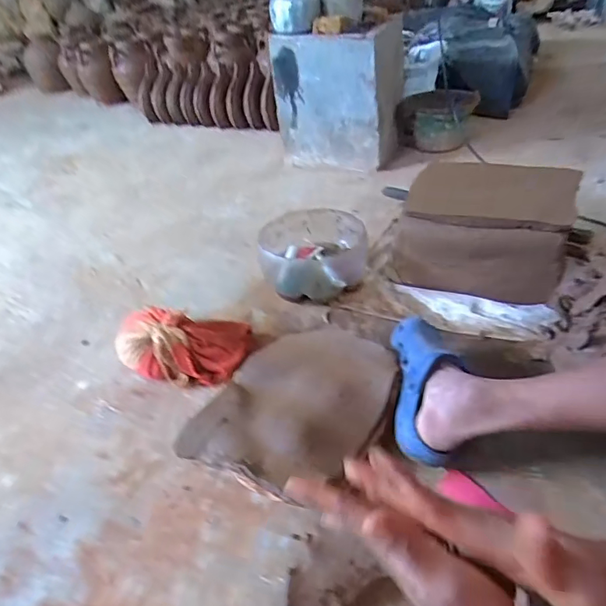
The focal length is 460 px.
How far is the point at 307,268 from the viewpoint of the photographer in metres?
0.930

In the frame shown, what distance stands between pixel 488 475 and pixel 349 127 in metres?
1.163

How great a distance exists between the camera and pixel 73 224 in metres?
1.446

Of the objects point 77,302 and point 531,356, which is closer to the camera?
point 531,356

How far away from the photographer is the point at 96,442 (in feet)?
2.538

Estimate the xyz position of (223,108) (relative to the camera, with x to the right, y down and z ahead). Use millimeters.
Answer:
(-352, -861, 2056)

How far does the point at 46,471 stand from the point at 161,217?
83.8cm

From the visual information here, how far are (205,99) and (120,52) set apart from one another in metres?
0.735

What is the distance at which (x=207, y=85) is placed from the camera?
81.60 inches

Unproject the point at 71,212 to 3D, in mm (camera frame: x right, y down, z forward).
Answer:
(-735, -288, 1477)

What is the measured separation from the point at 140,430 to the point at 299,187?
1071mm

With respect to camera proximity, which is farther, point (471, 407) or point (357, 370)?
point (357, 370)

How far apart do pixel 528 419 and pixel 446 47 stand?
1.658 m

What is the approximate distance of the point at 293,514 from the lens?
63.3cm

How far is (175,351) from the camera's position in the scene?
0.848m

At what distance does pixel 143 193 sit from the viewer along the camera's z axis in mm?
1586

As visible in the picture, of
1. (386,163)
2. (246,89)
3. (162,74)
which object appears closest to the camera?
(386,163)

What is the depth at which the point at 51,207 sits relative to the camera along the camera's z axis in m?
1.516

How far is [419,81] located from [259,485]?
1631mm

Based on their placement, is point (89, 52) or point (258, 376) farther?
point (89, 52)

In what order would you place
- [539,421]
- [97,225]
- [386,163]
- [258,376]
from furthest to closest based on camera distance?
[386,163], [97,225], [258,376], [539,421]

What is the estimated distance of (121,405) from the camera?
32.99 inches

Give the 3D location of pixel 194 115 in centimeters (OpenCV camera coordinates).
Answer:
(-49.9, -86.0, 213.1)
